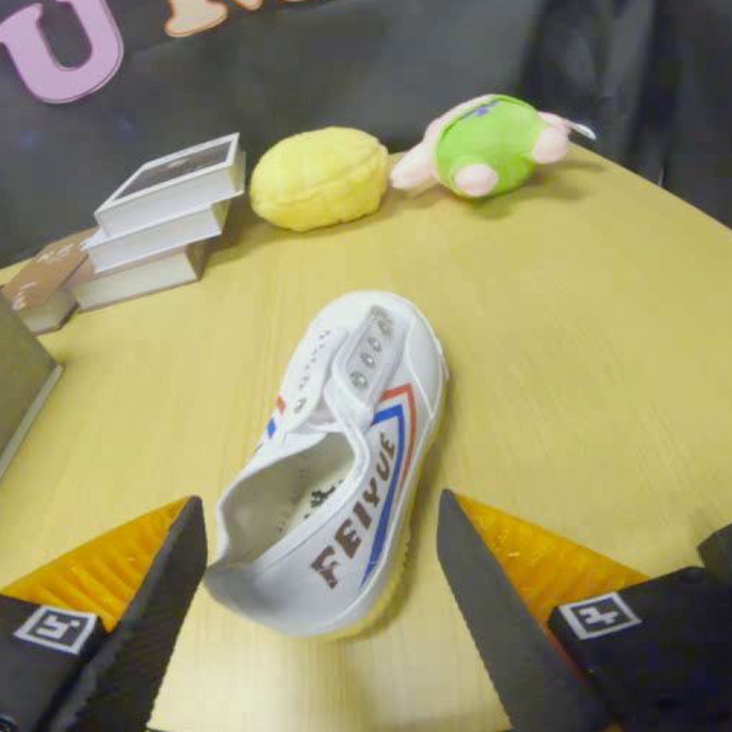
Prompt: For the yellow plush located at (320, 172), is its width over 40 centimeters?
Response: No.

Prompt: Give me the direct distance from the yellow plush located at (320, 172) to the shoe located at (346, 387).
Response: About 36.5 centimeters.

